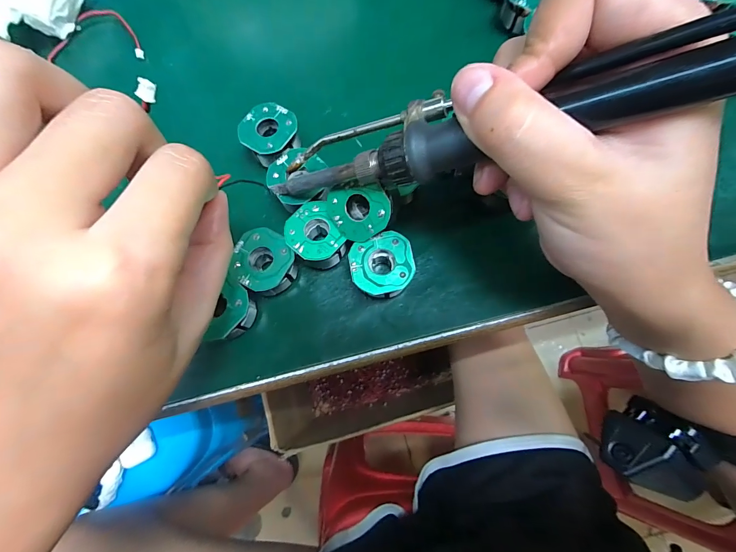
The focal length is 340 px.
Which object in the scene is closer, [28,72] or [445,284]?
[28,72]

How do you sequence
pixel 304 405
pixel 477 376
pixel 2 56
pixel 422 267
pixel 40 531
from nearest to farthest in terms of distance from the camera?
pixel 2 56 < pixel 40 531 < pixel 422 267 < pixel 477 376 < pixel 304 405

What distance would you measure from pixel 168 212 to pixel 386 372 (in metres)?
0.784

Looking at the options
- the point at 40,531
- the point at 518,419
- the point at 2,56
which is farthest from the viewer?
the point at 518,419

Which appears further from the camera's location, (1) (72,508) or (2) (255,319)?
(2) (255,319)

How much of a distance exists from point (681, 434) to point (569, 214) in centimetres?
17.3

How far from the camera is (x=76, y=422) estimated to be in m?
0.087

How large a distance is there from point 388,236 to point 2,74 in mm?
133

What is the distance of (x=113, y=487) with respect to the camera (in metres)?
0.451

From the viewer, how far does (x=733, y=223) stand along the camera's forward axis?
0.181 meters

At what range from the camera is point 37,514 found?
9.3 centimetres

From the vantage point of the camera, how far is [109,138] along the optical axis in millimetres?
85

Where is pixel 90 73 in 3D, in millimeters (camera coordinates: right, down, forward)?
(-215, -156, 260)

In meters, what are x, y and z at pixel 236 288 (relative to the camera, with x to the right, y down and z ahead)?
(-0.064, 0.006, 0.164)

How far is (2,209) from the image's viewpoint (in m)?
0.069

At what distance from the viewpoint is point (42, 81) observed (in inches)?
3.20

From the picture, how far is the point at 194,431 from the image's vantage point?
1.590 feet

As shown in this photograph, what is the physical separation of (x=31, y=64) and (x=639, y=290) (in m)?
0.180

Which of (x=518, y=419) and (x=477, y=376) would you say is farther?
(x=477, y=376)

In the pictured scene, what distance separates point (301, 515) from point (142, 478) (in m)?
0.504

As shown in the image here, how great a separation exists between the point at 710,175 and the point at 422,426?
67.1 cm

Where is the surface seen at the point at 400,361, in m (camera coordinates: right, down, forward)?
(0.078, 0.212, 0.847)

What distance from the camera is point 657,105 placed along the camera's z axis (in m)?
0.092
